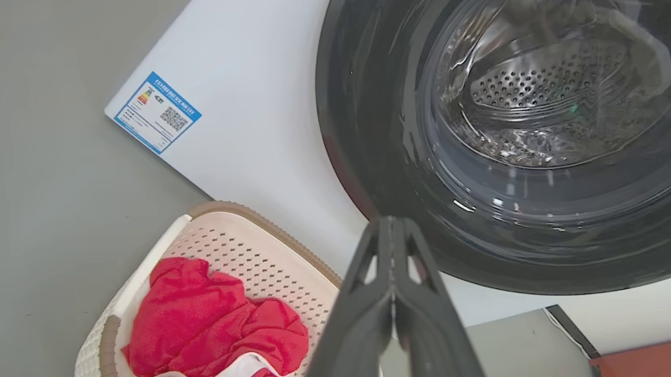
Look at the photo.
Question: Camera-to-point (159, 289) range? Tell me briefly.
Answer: From the viewpoint of this photo, point (159, 289) is 51.0 centimeters away.

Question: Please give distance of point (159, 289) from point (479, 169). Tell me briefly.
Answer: Point (479, 169) lies at a distance from point (159, 289) of about 40.5 centimeters.

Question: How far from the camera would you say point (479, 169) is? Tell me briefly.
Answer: Point (479, 169) sits 47.9 centimeters from the camera.

